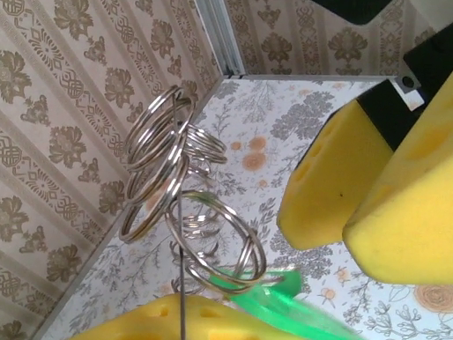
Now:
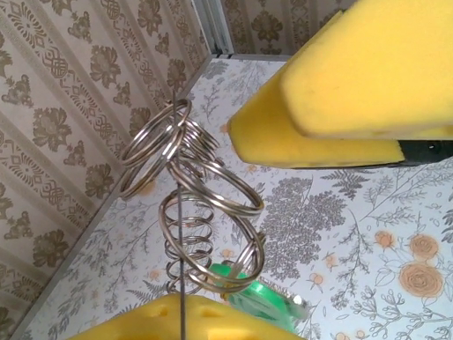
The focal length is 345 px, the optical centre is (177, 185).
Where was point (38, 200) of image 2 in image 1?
[53, 215]
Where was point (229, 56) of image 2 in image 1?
[240, 77]
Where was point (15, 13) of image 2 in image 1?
[35, 39]
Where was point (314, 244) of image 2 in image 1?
[325, 258]
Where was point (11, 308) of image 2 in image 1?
[25, 322]
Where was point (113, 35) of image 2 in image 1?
[127, 58]
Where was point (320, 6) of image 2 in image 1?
[328, 26]
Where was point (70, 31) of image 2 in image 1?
[86, 54]
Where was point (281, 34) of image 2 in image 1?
[291, 55]
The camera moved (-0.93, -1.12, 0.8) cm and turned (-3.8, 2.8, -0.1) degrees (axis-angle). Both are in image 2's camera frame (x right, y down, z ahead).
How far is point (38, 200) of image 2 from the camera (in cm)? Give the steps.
Same point in image 1: (53, 215)
Lens distortion: small
With the camera's turn undone = (53, 215) rotated by (3.8, -2.8, 0.1) degrees = (34, 192)
Shift in y = 192 − 200 = -8 px, too small to triangulate
Estimated depth ≈ 52.5 cm
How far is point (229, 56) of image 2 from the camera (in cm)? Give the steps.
Same point in image 1: (240, 77)
Lens distortion: small
With the camera's turn undone = (240, 77) rotated by (3.8, -2.8, 0.1) degrees = (224, 52)
Shift in x = 224 − 229 = -5 px, too small to triangulate
Estimated depth ≈ 75.5 cm
